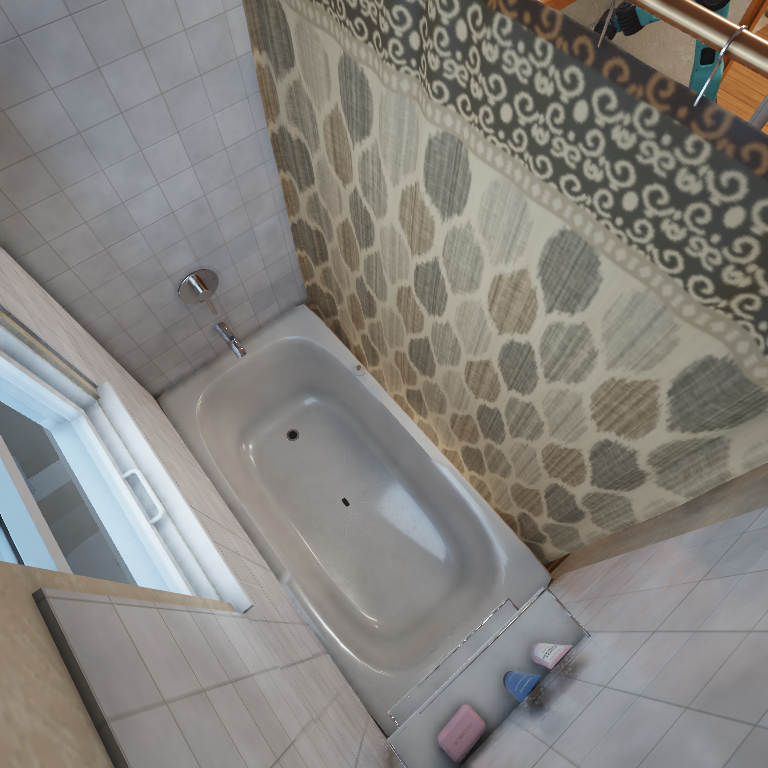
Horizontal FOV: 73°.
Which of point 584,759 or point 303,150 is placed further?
point 303,150

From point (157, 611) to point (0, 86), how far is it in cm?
109.8

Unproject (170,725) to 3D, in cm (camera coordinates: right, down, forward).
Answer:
(-18.8, 30.0, 45.3)

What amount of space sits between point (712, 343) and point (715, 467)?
0.254m

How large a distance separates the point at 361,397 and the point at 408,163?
4.043 ft

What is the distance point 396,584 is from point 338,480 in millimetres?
499

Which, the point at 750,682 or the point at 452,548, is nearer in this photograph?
the point at 750,682

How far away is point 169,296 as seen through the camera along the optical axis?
175.0 centimetres

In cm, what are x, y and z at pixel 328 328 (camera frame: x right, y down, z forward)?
(-24.0, -24.0, 222.5)

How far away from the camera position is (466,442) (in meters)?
1.857

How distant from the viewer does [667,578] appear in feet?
2.920

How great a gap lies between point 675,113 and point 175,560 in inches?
42.58

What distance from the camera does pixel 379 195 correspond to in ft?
4.181

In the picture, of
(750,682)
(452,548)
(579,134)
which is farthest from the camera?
(452,548)

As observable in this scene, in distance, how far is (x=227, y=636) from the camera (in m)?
0.790

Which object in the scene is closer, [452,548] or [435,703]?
[435,703]

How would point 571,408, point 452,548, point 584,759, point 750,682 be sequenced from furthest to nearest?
point 452,548, point 571,408, point 584,759, point 750,682

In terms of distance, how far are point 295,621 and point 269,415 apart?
42.32 inches

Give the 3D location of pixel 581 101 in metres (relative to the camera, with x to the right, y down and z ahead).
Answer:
(0.263, -0.377, 0.687)

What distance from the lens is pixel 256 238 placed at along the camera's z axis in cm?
182.2

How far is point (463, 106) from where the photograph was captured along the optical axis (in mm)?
874

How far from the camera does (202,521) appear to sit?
4.076 ft

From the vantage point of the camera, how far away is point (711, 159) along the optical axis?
1.961 feet
